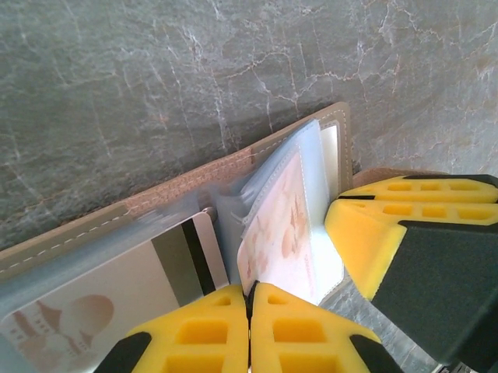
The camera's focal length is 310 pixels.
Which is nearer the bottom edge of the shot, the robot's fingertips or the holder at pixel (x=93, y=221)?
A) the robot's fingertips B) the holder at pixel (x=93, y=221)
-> A) the robot's fingertips
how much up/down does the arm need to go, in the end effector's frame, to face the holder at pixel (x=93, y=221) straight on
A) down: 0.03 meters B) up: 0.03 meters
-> B) up: 0.03 meters
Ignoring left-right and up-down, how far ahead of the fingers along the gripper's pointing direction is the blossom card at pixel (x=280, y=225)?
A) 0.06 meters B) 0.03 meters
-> B) 0.03 meters
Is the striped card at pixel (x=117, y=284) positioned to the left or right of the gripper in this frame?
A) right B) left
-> B) left
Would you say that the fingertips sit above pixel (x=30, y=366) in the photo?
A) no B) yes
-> B) yes
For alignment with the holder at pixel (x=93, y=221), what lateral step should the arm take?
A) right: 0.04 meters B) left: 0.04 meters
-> B) left: 0.04 meters
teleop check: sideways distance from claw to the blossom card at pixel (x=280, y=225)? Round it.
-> Right: 0.01 meters.
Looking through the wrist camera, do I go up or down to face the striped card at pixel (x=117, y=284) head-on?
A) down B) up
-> B) up
